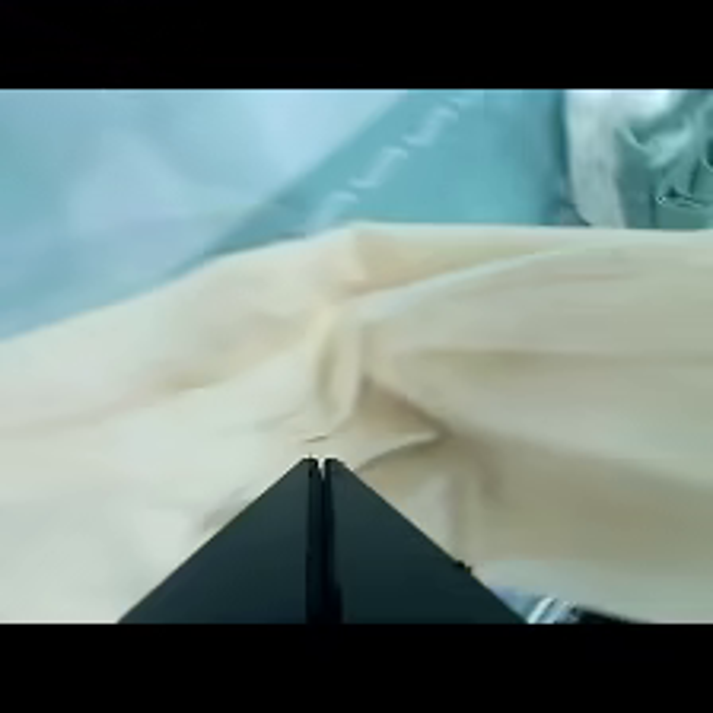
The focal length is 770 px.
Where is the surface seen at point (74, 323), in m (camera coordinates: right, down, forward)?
(-0.084, -0.015, 0.251)

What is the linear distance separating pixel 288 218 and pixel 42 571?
0.516 feet

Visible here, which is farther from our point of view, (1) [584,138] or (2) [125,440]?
(1) [584,138]

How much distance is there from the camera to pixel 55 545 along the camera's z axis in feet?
0.885

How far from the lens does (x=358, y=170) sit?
0.313m

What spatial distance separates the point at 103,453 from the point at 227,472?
0.056 metres

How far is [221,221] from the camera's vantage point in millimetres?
276

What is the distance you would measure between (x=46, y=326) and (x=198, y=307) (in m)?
0.057

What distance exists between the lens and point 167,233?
26.4 cm

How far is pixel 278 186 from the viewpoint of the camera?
28.9cm

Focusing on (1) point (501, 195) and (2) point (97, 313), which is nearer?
(2) point (97, 313)

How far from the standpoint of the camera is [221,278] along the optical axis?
0.930 feet

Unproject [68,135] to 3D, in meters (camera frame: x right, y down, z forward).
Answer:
(-0.080, -0.071, 0.232)

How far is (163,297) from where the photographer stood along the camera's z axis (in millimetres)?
270

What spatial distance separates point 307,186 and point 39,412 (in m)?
0.130

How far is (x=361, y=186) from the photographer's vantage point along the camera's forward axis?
0.317 meters

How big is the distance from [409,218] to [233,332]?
3.96 inches

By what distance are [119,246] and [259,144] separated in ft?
0.213

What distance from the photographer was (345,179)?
310mm

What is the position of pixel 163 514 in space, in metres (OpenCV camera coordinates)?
(-0.065, 0.056, 0.295)
